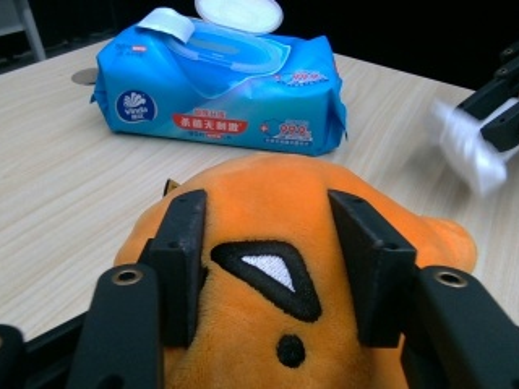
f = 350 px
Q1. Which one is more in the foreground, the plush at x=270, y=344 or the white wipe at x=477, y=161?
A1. plush

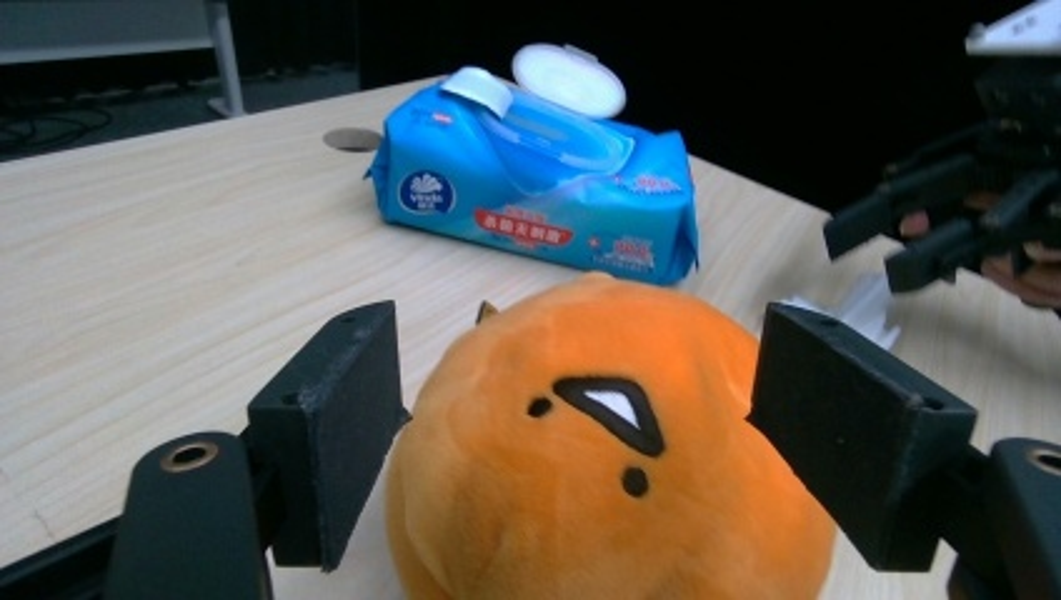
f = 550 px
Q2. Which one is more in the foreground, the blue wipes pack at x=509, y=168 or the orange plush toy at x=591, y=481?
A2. orange plush toy

